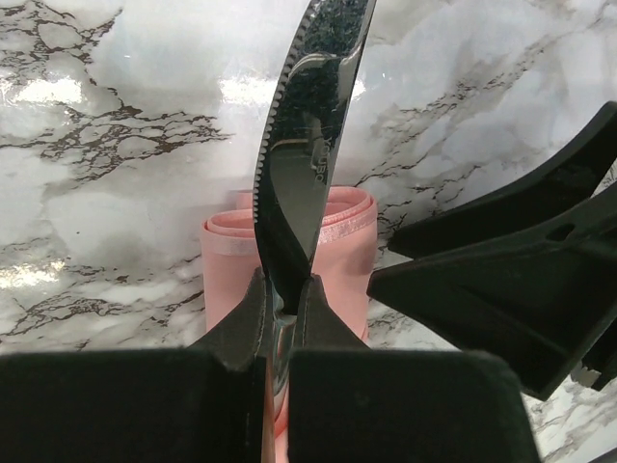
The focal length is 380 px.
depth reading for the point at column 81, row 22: 13.3 cm
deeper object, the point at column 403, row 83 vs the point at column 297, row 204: The point at column 403, row 83
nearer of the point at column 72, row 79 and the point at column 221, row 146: The point at column 72, row 79
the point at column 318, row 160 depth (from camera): 10.5 cm
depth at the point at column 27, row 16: 12.7 cm
